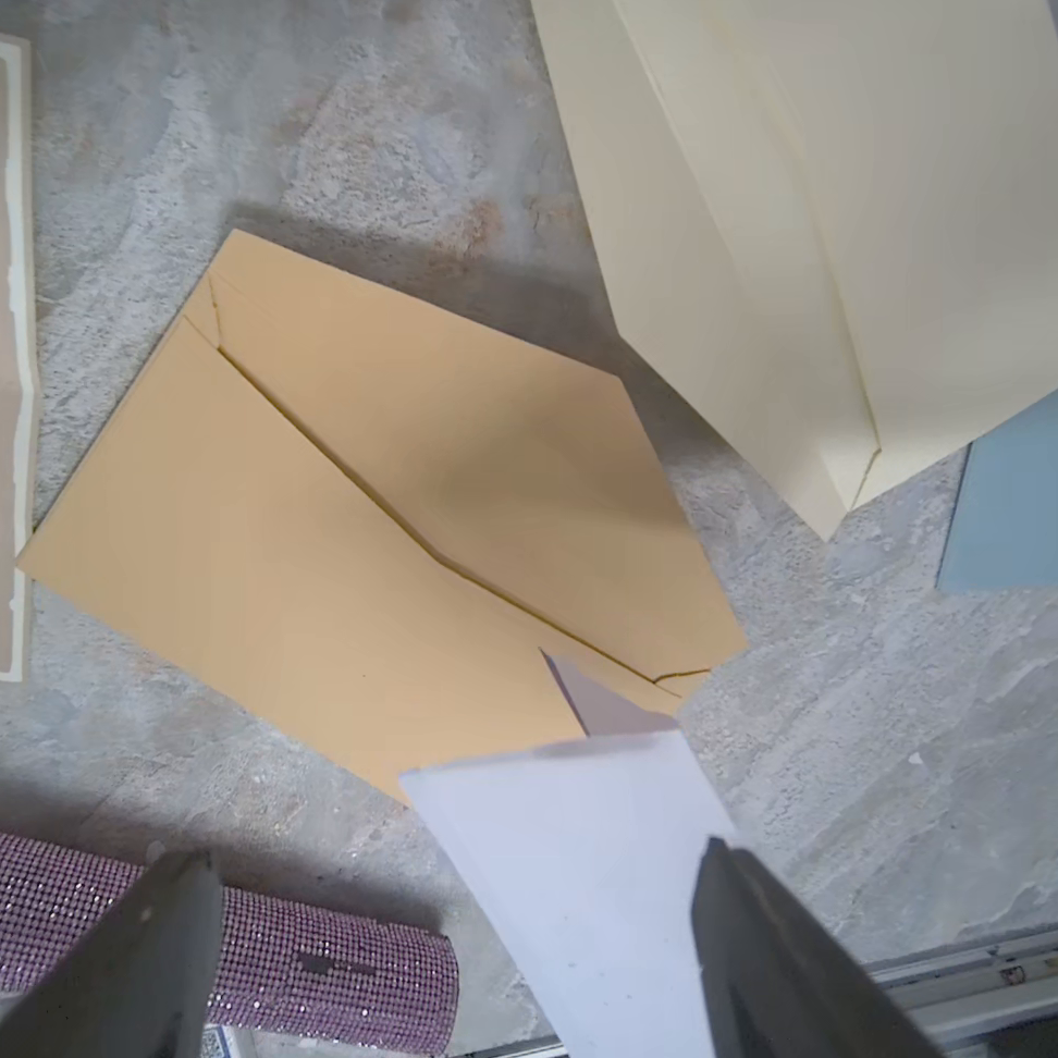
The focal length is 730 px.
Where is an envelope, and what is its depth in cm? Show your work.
Location: (363, 513)
Edges: (142, 370), (683, 696)
Span in the image = sqrt((683 - 142)^2 + (696 - 370)^2) = 632 px
Physical span ≈ 21.6 cm
Depth = focal length * physical span / span in the image = 730 * 21.6 / 632 = 24.9 cm
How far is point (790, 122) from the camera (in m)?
0.221
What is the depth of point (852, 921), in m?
0.320
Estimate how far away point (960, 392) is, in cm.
25.2
